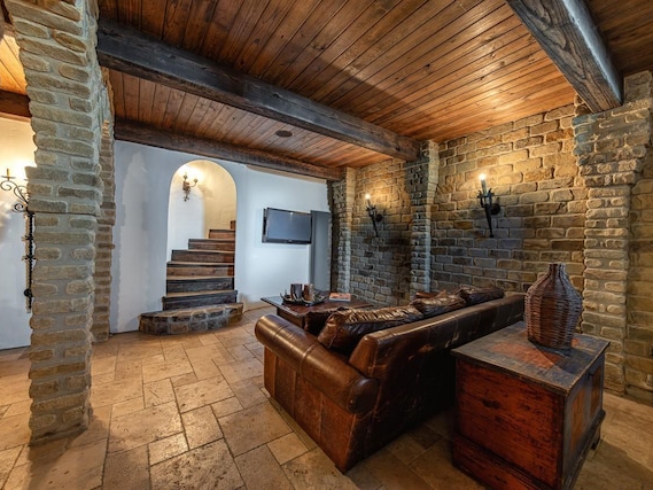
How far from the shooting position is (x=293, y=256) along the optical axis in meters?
5.37

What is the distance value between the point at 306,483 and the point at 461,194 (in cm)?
327

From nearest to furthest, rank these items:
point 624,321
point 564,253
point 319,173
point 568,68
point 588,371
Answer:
point 588,371
point 568,68
point 624,321
point 564,253
point 319,173

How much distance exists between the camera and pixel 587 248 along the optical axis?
238 centimetres

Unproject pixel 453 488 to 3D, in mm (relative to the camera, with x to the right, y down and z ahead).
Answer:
(642, 1229, 1405)

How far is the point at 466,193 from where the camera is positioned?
11.2 ft

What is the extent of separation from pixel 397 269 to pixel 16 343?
4.57 meters

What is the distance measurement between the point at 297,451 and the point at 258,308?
3.35m

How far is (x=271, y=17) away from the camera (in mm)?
1736

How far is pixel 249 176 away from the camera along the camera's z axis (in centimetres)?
466

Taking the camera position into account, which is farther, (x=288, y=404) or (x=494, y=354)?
(x=288, y=404)

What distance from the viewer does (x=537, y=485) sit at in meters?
1.25

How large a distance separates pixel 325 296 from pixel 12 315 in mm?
3317

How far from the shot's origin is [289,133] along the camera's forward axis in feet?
11.6

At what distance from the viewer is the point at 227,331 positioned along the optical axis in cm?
363

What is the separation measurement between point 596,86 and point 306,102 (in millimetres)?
2200

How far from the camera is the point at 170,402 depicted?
204 centimetres

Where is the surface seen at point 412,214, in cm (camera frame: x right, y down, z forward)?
(122, -44, 396)

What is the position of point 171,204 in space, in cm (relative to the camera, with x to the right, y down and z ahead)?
(-295, -76, 525)

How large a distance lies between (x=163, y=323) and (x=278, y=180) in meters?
2.91

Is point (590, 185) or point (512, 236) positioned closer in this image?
point (590, 185)

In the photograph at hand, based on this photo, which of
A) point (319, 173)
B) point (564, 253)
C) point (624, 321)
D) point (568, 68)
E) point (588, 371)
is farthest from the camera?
point (319, 173)

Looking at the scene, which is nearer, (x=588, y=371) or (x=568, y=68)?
(x=588, y=371)
